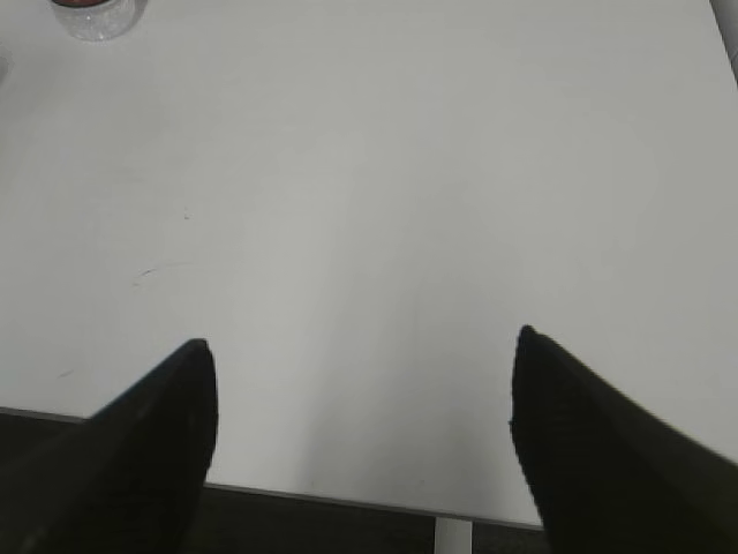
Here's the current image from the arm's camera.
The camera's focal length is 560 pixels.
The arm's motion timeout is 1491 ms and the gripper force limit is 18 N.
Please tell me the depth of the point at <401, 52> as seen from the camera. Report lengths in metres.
~0.492 meters.
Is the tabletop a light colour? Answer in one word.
Yes
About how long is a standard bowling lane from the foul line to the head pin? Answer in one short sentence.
It is 60 feet, or about 18.3 metres.
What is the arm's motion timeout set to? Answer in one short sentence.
The motion timeout is 1491 ms.
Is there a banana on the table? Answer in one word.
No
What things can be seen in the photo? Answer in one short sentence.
There is a white table with a few dark marks, two dark gripper fingers, and part of a clear round container at the top left.
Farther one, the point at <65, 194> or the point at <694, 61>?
The point at <694, 61>.
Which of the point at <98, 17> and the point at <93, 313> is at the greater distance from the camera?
The point at <98, 17>.
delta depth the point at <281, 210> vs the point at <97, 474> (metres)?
~0.327 meters.
